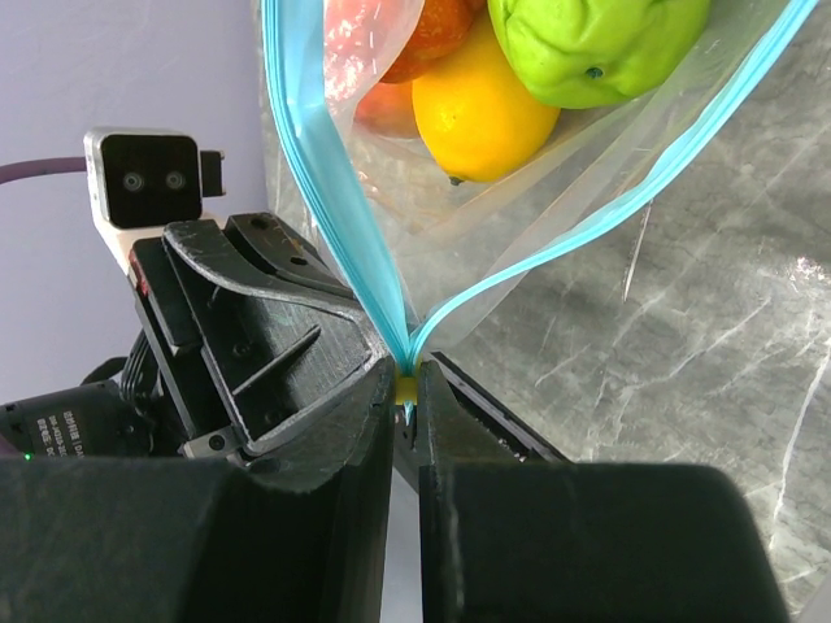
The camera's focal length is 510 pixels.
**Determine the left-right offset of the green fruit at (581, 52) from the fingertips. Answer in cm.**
right: 5.0cm

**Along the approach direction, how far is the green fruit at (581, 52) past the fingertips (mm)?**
72mm

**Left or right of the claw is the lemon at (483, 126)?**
right

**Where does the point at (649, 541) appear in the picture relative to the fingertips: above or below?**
below

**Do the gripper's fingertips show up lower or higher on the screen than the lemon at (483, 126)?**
lower

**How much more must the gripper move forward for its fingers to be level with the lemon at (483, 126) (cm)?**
10.5cm

